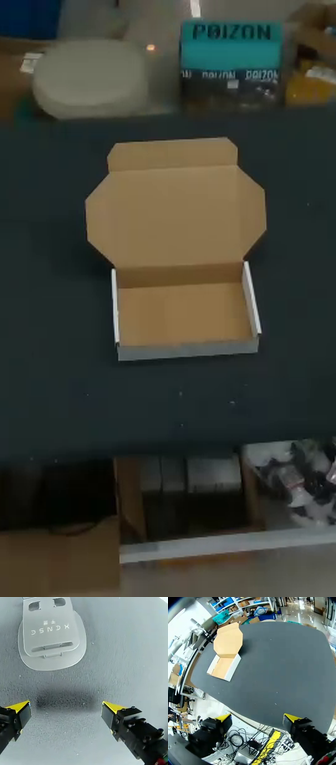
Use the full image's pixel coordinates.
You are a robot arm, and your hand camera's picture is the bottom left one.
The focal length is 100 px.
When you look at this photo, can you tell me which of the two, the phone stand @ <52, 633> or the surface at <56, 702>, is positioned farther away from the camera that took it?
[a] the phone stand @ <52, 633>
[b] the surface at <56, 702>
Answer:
[b] the surface at <56, 702>
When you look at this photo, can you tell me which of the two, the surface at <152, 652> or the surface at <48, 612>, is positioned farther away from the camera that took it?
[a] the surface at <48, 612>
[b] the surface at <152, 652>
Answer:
[b] the surface at <152, 652>
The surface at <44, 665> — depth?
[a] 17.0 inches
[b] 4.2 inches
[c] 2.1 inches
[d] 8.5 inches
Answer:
[b] 4.2 inches
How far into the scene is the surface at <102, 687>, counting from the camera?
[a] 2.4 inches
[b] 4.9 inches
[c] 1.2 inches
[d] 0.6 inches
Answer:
[b] 4.9 inches
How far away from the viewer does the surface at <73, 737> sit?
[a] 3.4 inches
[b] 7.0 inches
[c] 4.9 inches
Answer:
[c] 4.9 inches
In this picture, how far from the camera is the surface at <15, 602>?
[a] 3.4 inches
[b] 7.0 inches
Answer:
[a] 3.4 inches
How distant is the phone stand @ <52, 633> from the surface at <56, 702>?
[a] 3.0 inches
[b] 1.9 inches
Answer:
[a] 3.0 inches
